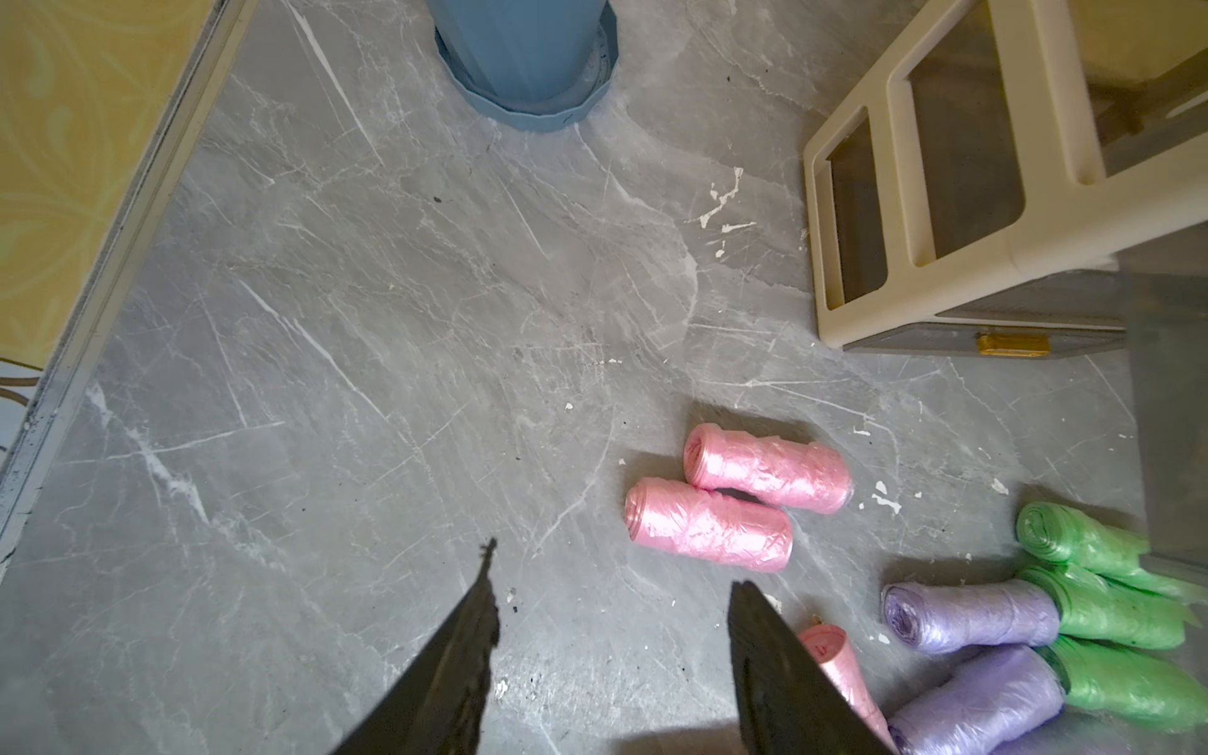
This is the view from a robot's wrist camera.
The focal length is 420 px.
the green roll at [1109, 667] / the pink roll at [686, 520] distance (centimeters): 30
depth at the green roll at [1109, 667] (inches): 11
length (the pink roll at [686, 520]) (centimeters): 10
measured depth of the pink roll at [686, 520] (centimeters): 25
